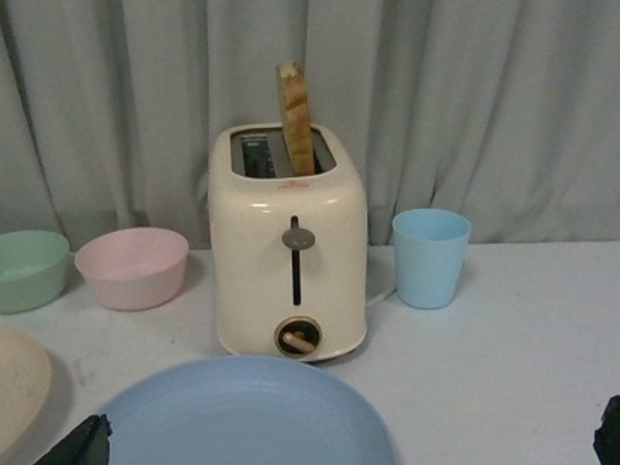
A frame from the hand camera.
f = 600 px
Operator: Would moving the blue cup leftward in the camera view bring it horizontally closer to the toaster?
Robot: yes
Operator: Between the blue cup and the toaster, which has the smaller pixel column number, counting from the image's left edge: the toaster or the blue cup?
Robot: the toaster
